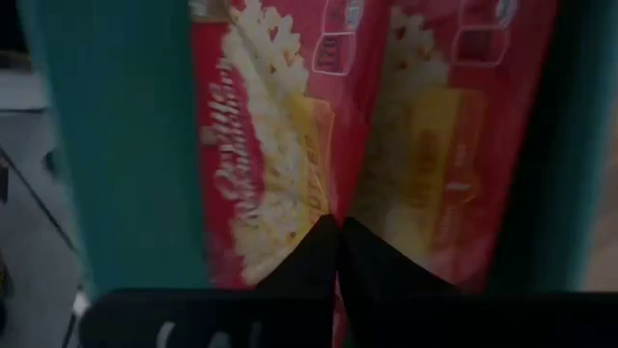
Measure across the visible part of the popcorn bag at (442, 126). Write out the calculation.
True span ≈ 5.0 cm
Edge pixels: (375, 109), (518, 147)
Span in pixels = √((518 − 375)² + (147 − 109)²) = 148 px
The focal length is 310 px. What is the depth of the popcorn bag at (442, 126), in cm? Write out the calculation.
Distance from the camera = focal length × true span ÷ span in pixels = 310 × 5.0 ÷ 148 = 10.5 cm
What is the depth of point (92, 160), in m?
0.138
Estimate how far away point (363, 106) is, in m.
0.110
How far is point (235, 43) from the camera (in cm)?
14.5
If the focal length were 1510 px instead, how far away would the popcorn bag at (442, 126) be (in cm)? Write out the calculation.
Distance from the camera = focal length × true span ÷ span in pixels = 1510 × 5.0 ÷ 148 = 51.0 cm
